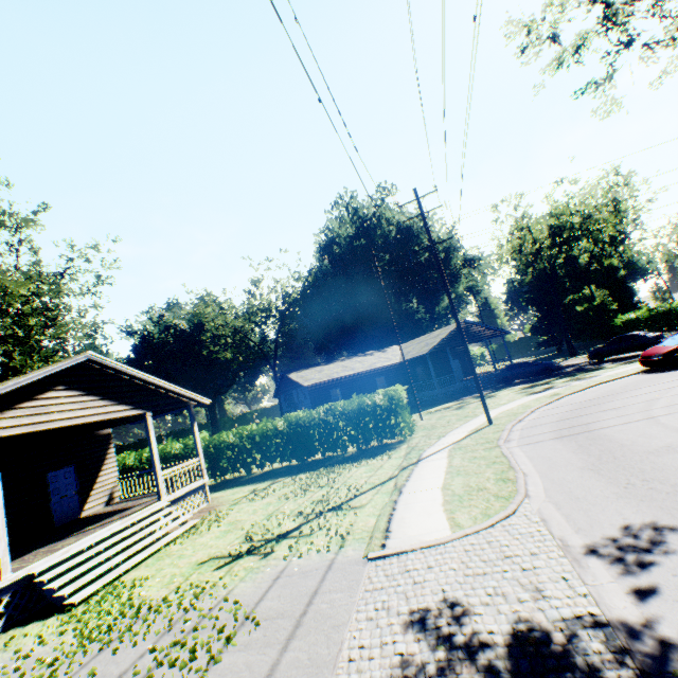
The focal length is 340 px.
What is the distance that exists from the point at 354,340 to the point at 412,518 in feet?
128

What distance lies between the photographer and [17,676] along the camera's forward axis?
5.98m

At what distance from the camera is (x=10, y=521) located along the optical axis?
12.4 meters

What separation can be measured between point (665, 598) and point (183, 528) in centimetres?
1256

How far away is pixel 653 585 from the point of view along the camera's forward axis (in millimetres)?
4203

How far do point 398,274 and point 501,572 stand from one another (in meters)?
48.3

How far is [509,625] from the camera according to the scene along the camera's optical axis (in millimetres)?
4160

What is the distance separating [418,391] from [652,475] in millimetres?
25713

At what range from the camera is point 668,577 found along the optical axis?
425 cm

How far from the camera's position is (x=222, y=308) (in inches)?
1785

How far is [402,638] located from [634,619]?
268 centimetres

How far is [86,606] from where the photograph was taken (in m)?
8.05

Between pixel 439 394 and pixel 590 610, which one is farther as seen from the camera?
pixel 439 394

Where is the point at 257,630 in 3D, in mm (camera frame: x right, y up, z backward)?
(-1302, -4688, -5445)

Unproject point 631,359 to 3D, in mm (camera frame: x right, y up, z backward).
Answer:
(20967, -1479, -24266)

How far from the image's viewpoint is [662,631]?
3580 mm

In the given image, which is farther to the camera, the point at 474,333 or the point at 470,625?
the point at 474,333

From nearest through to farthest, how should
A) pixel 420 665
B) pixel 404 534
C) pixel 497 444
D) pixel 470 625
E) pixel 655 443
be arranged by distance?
pixel 420 665 < pixel 470 625 < pixel 404 534 < pixel 655 443 < pixel 497 444

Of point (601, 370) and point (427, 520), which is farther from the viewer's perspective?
point (601, 370)

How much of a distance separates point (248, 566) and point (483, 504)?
5545mm

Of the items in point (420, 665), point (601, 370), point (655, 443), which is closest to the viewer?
point (420, 665)

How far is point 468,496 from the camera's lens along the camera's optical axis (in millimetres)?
8164

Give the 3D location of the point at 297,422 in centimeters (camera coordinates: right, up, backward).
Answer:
(-229, -454, -1852)
